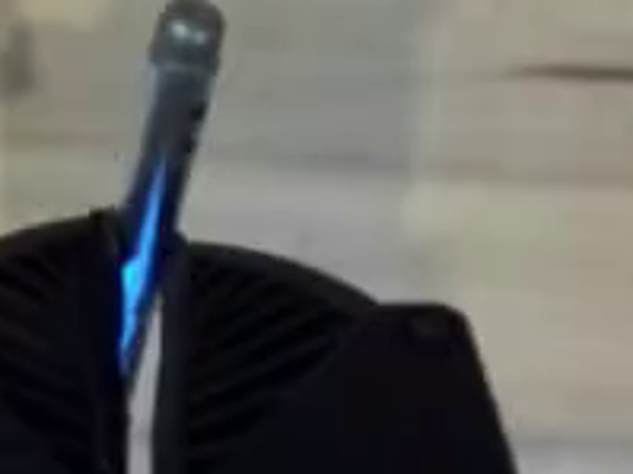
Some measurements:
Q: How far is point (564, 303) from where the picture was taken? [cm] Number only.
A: 36.1
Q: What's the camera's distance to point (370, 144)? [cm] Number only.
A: 32.4
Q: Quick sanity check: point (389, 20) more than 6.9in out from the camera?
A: Yep.
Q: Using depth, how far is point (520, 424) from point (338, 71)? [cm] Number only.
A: 12.9
